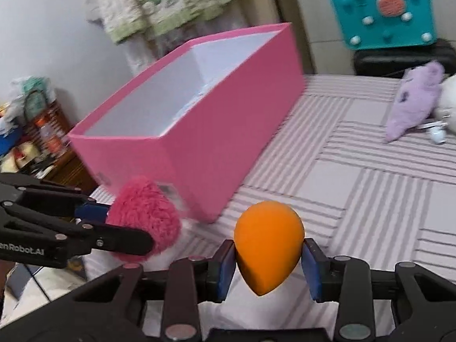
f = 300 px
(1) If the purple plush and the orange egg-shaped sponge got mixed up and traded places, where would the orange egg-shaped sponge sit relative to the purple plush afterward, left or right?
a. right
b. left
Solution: a
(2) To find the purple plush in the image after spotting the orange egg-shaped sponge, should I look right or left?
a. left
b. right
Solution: b
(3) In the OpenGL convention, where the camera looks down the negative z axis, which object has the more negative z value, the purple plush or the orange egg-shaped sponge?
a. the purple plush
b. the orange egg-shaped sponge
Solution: a
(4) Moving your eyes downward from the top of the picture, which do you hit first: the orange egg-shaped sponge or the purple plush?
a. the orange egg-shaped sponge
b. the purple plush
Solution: b
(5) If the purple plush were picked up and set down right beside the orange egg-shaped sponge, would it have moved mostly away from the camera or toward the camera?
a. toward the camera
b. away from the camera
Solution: a
